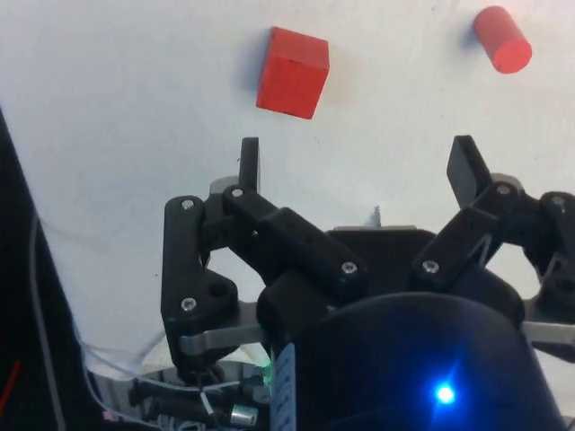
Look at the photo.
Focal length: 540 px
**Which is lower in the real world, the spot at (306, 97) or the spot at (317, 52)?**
spot at (317, 52)

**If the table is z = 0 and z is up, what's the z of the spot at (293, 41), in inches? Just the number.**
0.8

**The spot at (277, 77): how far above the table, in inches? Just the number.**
2.0

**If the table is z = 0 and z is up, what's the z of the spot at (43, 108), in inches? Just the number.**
0.0

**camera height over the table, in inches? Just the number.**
17.6

